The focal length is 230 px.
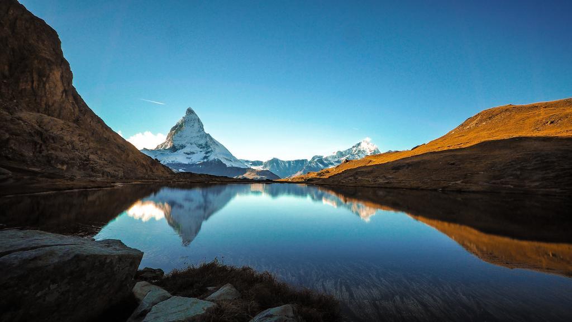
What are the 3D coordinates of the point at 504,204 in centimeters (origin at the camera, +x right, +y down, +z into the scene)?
(4532, 911, 4828)

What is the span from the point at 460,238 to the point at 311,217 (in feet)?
64.0

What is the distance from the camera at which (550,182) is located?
69312mm

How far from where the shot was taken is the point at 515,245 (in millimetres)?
20672

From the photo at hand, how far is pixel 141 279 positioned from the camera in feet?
39.9

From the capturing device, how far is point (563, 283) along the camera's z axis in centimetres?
1314

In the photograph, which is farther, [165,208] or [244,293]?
[165,208]

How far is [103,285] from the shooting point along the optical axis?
306 inches

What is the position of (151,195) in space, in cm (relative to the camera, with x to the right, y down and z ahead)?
(-3581, 916, 6194)

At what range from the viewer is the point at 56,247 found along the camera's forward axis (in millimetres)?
7012

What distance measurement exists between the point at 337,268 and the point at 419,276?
194 inches

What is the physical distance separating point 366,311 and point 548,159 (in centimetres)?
10926

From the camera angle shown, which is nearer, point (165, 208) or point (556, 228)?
point (556, 228)

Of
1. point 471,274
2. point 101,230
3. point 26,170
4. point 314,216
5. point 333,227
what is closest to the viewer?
point 471,274

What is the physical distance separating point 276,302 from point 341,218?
28307mm

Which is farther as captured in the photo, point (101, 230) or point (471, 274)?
point (101, 230)

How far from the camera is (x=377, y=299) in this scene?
1141cm

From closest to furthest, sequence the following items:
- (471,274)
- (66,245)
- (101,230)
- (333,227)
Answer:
1. (66,245)
2. (471,274)
3. (101,230)
4. (333,227)

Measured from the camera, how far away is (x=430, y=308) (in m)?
10.6

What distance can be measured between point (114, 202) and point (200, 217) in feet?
64.3

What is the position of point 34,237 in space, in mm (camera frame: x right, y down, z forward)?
(-8469, 2585, 7820)

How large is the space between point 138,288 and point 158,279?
3.27 meters

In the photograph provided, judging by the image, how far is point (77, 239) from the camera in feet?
29.5
